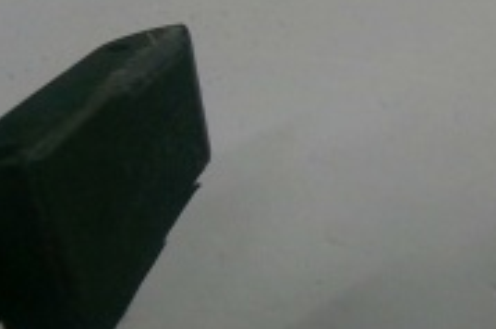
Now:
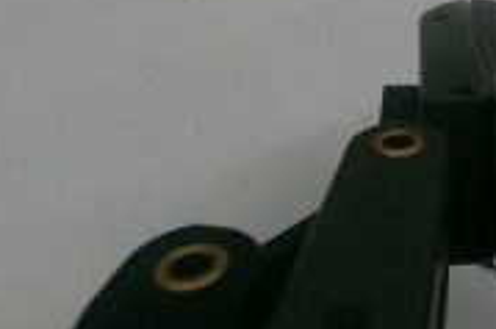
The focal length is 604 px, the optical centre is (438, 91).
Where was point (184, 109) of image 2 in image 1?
hidden
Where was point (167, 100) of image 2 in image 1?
hidden
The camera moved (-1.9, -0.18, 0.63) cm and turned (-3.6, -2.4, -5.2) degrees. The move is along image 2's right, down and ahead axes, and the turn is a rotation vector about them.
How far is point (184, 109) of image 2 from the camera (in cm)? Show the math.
Same point in image 1: hidden, so can't triangulate
Depth ≈ 13.4 cm
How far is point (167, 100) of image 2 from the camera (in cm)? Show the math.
Same point in image 1: hidden, so can't triangulate
Depth ≈ 13.5 cm
